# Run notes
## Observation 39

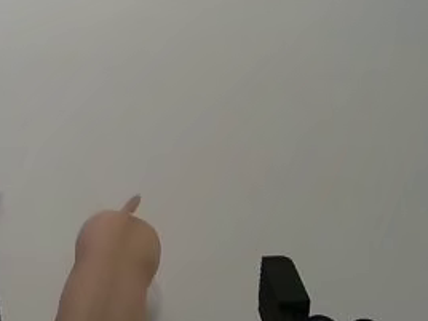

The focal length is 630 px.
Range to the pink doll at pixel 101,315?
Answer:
19.5 centimetres
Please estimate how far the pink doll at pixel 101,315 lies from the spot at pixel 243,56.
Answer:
20.6 centimetres
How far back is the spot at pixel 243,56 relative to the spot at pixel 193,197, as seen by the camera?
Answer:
7.4 centimetres
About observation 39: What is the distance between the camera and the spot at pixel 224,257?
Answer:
27.1 centimetres
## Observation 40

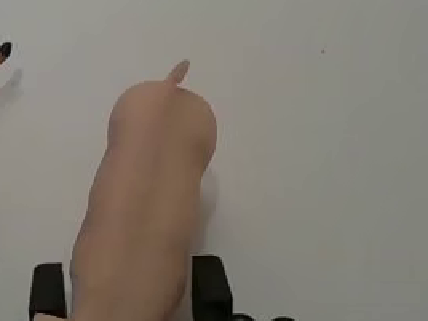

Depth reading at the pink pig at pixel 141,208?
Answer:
15.6 centimetres
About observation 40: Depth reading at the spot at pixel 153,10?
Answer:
24.5 centimetres
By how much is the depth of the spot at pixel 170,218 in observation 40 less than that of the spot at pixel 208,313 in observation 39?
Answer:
9.2 centimetres
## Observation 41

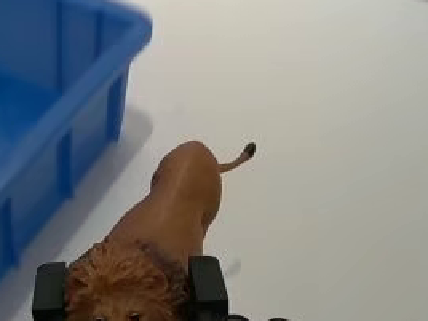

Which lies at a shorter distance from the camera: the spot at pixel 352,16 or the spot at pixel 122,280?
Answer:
the spot at pixel 122,280
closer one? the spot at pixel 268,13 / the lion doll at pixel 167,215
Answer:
the lion doll at pixel 167,215
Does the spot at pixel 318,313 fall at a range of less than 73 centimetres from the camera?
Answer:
yes
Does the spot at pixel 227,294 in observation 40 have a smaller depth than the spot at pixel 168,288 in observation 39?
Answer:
yes
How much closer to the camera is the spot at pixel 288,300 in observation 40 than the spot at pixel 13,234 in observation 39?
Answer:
6.2 centimetres
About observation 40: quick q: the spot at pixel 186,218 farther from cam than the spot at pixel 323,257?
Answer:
no
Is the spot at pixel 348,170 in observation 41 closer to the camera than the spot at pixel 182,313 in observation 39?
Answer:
no
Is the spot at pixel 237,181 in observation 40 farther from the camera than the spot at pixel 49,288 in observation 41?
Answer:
yes
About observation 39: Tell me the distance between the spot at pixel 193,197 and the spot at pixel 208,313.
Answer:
5.7 centimetres
